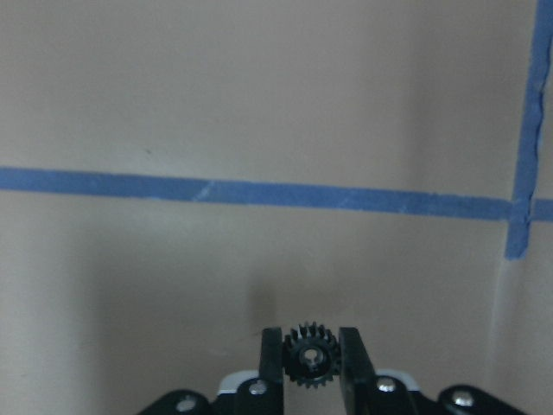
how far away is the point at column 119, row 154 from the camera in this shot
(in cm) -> 17.4 cm
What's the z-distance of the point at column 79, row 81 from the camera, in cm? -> 17.0 cm
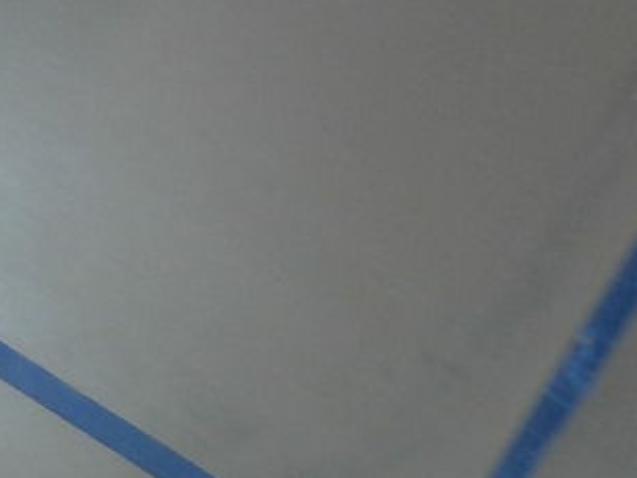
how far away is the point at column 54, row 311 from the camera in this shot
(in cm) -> 28.3 cm
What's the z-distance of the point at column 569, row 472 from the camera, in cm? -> 27.8 cm
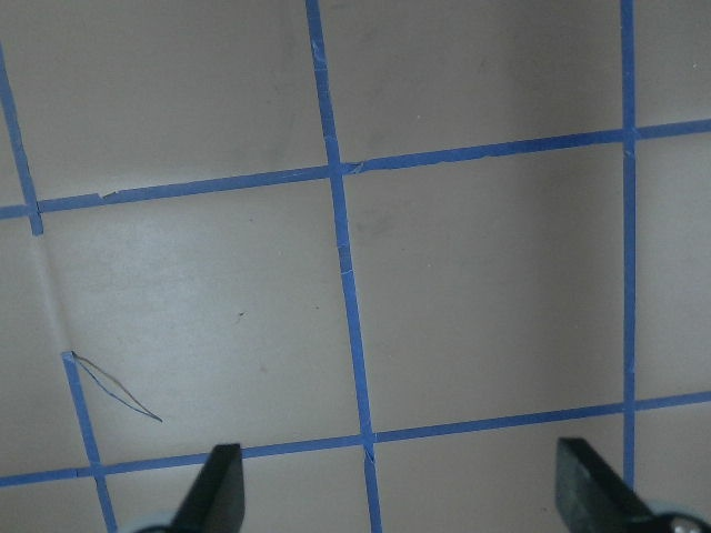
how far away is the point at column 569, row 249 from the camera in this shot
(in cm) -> 43.6 cm
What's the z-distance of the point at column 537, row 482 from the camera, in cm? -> 48.2 cm
